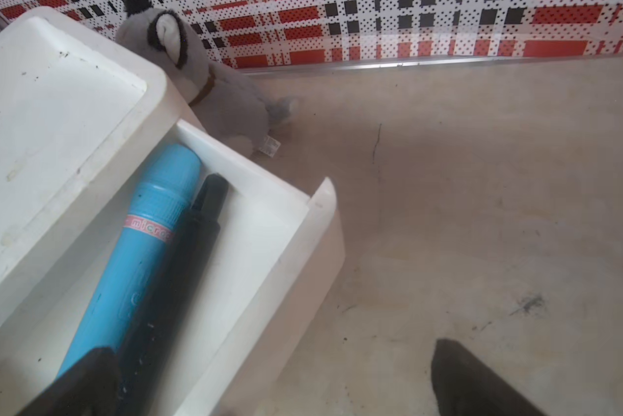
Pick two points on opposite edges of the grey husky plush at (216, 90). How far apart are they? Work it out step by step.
Actual size ≈ 22.7 cm
Edges: (123, 22), (269, 129)
Apparent size = √((269 − 123)² + (129 − 22)²) = 181 px
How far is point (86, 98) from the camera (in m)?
0.266
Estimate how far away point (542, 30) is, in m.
0.434
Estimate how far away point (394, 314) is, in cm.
34.4
